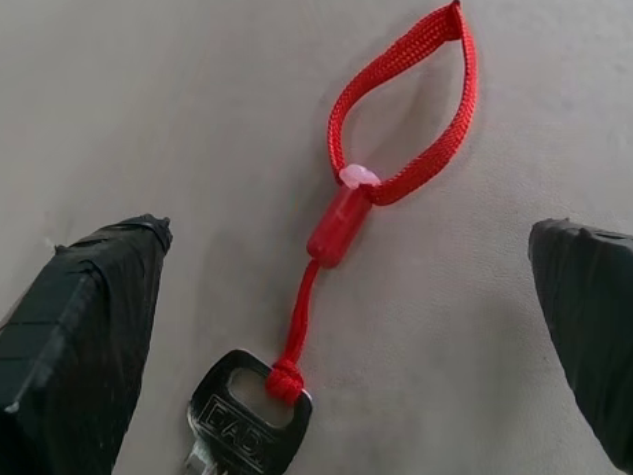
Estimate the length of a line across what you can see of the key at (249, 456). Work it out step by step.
Actual size ≈ 2.0 cm
Edges: (191, 427), (282, 473)
Size in pixels = √((282 - 191)² + (473 - 427)²) = 102 px
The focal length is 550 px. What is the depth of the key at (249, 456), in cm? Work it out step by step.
Distance from the camera = focal length × actual size / size in pixels = 550 × 2.0 / 102 = 10.8 cm
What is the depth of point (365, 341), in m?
0.114
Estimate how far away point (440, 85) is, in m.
0.133
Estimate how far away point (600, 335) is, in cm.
7.7
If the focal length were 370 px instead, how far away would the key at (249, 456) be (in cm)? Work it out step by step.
Distance from the camera = focal length × actual size / size in pixels = 370 × 2.0 / 102 = 7.3 cm
